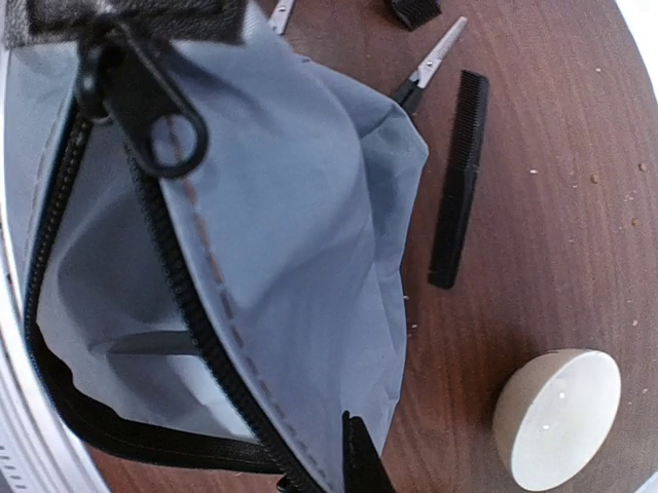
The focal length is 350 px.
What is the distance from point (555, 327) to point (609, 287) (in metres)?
0.085

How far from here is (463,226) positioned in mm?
239

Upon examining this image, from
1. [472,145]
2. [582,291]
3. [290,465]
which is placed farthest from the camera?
[582,291]

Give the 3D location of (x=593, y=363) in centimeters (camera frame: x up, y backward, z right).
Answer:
(-8.5, -19.2, 18.6)

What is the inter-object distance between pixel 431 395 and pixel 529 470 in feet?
0.323

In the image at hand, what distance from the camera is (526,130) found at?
0.251 metres

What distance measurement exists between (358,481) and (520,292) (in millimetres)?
238

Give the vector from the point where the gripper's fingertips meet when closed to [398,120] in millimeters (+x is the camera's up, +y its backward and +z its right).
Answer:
(127, -102, 36)

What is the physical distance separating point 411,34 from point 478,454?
353 mm

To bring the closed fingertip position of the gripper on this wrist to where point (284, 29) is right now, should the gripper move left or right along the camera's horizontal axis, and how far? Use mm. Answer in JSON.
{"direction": "left", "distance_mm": 38}

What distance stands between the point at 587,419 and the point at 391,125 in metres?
0.272

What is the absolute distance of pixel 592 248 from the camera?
26.4 cm

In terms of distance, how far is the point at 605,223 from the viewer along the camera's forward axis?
0.268 metres

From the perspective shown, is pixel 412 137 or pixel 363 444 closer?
pixel 363 444

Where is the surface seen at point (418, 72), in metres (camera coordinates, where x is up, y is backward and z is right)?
(0.128, -0.234, 0.063)

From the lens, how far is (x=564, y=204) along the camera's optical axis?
258mm

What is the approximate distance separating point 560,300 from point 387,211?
190 mm

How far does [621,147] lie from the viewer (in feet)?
0.900

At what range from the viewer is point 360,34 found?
22.9 centimetres

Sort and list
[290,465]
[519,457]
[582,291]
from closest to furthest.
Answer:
1. [290,465]
2. [519,457]
3. [582,291]

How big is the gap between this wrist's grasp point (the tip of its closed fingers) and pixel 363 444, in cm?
2.0

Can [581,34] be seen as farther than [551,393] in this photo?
Yes

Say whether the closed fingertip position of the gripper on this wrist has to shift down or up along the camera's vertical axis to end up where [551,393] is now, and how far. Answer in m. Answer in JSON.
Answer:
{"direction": "down", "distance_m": 0.044}

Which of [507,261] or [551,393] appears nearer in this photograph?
[551,393]

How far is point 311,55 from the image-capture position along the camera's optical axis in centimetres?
22.3

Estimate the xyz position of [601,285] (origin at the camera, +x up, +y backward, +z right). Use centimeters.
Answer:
(-4.0, -26.7, 25.9)

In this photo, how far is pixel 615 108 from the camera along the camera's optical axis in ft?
0.899
